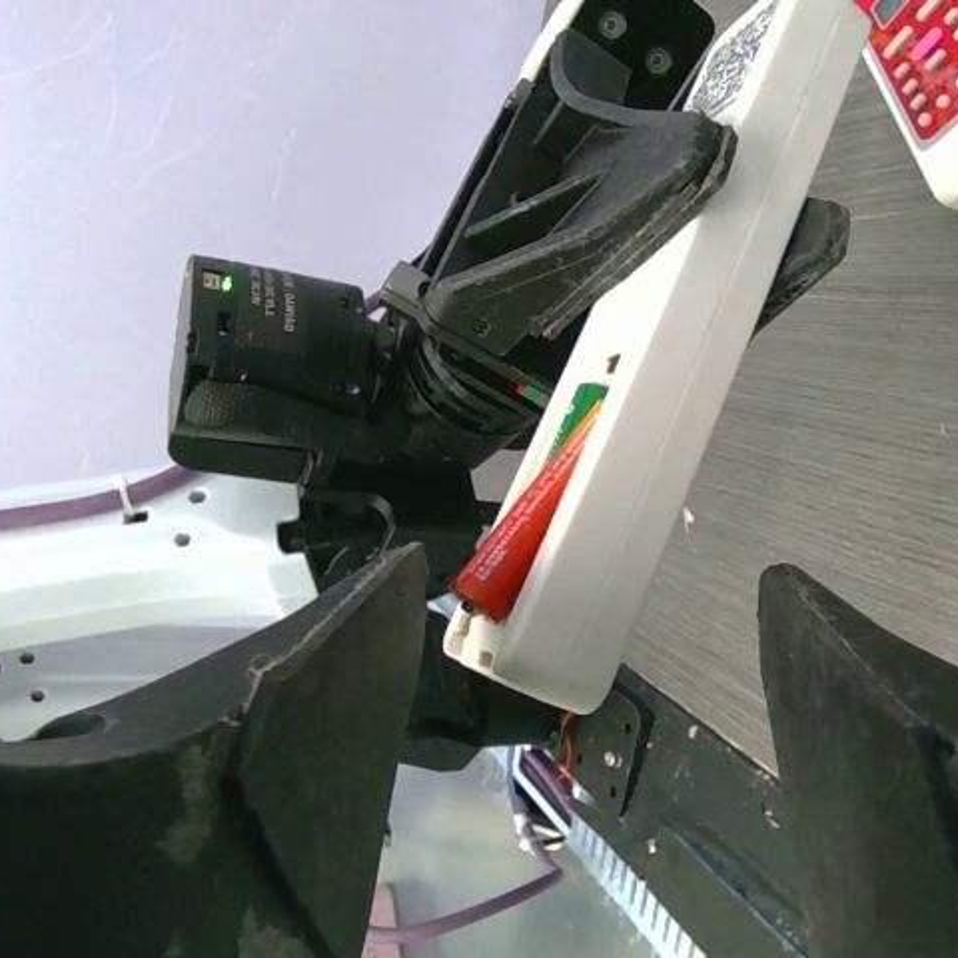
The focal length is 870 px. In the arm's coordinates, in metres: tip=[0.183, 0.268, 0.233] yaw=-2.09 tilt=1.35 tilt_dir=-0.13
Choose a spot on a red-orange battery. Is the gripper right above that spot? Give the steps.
Red-orange battery: at (491, 577)
Spot straight below the gripper: (587, 579)
Error right in the picture ~ -0.003 m
Error up in the picture ~ -0.001 m
Picture right, in the arm's axes = (cos(yaw), sin(yaw)) = (cos(-2.09), sin(-2.09)) = (-0.496, -0.868)
Picture up, in the arm's axes = (-sin(yaw), cos(yaw)) = (0.868, -0.496)
Move = error right * picture right + error up * picture up = -0.003 * (-0.496, -0.868) + (-0.001) * (0.868, -0.496) = (0.001, 0.003) m
Target = tip + move = (0.183, 0.268) + (0.001, 0.003) = (0.184, 0.271) m
Length of the move = sqrt(0.001**2 + 0.003**2) = 0.003 m
Lined up (within 0.02 m)? 0.003 < 0.02, so yes
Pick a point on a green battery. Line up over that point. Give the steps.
Green battery: at (591, 390)
Spot straight below the gripper: (587, 579)
Error right in the picture ~ 0.000 m
Error up in the picture ~ 0.034 m
Picture right, in the arm's axes = (cos(yaw), sin(yaw)) = (cos(-2.09), sin(-2.09)) = (-0.496, -0.868)
Picture up, in the arm's axes = (-sin(yaw), cos(yaw)) = (0.868, -0.496)
Move = error right * picture right + error up * picture up = 0.000 * (-0.496, -0.868) + 0.034 * (0.868, -0.496) = (0.030, -0.017) m
Target = tip + move = (0.183, 0.268) + (0.030, -0.017) = (0.213, 0.251) m
Length of the move = sqrt(0.030**2 + (-0.017)**2) = 0.034 m
Already lined up (within 0.02 m)? 0.034 >= 0.02, so no
